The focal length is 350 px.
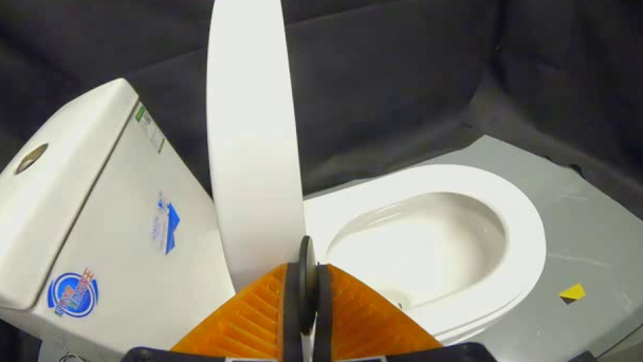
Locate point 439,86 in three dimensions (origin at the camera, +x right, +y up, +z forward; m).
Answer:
(0.388, 0.341, 1.042)

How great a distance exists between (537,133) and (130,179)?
4.238 ft

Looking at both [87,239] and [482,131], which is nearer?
[87,239]

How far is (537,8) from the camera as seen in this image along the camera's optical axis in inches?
32.50

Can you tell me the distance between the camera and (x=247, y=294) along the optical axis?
0.397 ft

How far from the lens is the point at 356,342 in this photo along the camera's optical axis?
0.304 feet

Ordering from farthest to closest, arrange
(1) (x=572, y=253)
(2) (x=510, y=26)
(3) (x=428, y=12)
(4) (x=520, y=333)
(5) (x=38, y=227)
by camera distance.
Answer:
(2) (x=510, y=26) → (3) (x=428, y=12) → (1) (x=572, y=253) → (4) (x=520, y=333) → (5) (x=38, y=227)

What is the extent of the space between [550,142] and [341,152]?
0.782 metres

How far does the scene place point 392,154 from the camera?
1.207 m

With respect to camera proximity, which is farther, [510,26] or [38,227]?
[510,26]

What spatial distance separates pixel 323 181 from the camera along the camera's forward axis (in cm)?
118.9

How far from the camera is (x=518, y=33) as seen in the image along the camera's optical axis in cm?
95.3

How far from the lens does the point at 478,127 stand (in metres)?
1.248

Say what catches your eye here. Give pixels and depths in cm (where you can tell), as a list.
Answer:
- flush button (30,158): 26.2 cm
- seat ring (474,189)
- open bowl (418,249)
- grey floor (617,251)
- cistern (77,209): 24.2 cm

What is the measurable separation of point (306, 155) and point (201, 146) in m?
0.322

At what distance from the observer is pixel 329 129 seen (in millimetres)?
1022

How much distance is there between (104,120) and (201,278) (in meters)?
0.242

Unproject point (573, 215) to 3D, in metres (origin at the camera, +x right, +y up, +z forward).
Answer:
(0.717, -0.148, 0.798)
